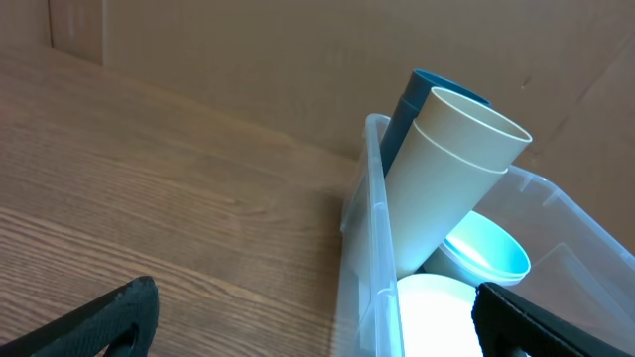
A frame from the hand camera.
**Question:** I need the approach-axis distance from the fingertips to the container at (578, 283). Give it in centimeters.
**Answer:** 19.4 centimeters.

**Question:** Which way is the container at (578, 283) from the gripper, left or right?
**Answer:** Right.

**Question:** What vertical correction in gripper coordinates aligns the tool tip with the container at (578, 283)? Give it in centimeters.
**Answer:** Down: 18.4 centimeters.

